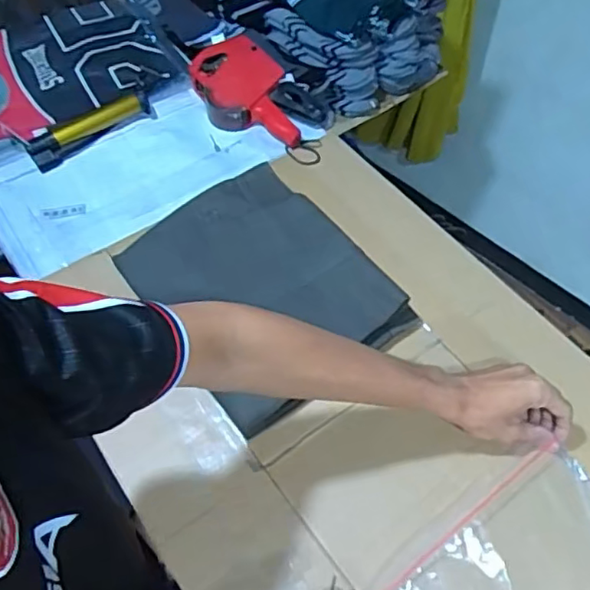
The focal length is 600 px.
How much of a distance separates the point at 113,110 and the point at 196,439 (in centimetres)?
52.3

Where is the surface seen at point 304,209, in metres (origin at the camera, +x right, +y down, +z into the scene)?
(0.013, -0.113, 0.799)

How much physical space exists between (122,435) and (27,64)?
26.09 inches

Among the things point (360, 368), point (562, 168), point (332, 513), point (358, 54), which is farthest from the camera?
point (562, 168)

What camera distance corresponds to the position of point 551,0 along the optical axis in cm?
161.0

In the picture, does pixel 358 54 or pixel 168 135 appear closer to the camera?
pixel 168 135

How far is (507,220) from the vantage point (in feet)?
6.243

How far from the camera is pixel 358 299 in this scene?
0.707 m

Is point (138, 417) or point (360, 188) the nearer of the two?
point (138, 417)

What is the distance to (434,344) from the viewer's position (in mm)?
719

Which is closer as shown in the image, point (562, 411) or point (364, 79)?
point (562, 411)

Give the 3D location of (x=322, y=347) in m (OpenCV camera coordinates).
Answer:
(0.024, 0.045, 0.517)

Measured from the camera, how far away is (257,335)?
48.6 centimetres

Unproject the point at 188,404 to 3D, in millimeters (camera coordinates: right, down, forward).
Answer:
(-115, 119, 652)

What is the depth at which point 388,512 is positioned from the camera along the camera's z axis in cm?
59.5

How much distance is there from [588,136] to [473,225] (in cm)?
40.9

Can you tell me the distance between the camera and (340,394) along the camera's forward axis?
0.538 metres

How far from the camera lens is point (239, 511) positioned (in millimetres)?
605

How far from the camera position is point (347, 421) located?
0.662 metres

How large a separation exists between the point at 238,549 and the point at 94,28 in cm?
86.8

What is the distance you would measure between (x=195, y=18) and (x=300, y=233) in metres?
0.636

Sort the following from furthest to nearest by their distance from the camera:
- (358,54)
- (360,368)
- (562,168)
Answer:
(562,168)
(358,54)
(360,368)

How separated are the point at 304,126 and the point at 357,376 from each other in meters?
0.505
